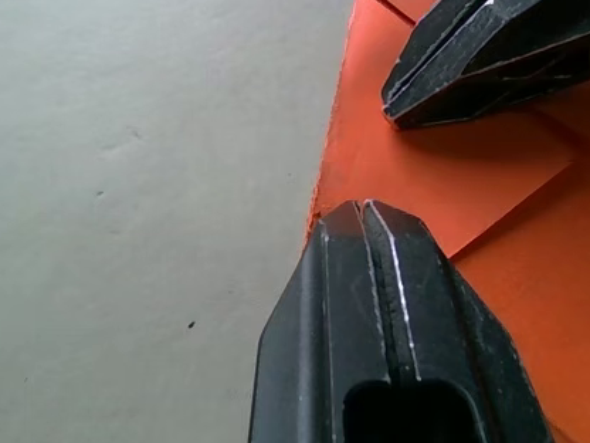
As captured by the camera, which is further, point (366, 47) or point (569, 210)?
point (366, 47)

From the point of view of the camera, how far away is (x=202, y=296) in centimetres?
9.6

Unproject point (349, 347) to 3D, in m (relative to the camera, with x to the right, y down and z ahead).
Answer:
(0.006, 0.013, 0.061)

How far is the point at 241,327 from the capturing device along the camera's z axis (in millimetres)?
93

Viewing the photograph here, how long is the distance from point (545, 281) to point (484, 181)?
0.02m

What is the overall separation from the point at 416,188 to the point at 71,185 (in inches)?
2.59

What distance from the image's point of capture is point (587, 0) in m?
0.09

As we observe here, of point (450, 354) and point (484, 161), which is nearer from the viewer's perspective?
point (450, 354)

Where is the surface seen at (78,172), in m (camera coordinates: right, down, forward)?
(-0.042, -0.010, 0.110)

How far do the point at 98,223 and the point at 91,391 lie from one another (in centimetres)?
3.0

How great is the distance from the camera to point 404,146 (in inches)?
4.38

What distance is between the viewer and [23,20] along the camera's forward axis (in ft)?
0.44

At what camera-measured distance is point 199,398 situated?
0.09 meters

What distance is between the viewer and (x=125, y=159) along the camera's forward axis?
0.11 m

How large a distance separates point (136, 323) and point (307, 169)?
4.2 centimetres

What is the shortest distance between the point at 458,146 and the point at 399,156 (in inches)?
0.49

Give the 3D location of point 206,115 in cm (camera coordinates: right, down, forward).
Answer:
(-1.9, -2.2, 11.7)

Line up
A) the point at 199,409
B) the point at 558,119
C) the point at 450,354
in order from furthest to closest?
1. the point at 558,119
2. the point at 199,409
3. the point at 450,354

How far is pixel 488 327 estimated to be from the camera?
6.7cm

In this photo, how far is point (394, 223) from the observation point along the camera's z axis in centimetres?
8.2

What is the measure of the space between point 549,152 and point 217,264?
6.7 centimetres

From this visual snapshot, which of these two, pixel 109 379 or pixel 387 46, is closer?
pixel 109 379

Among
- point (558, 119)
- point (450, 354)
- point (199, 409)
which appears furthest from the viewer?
point (558, 119)
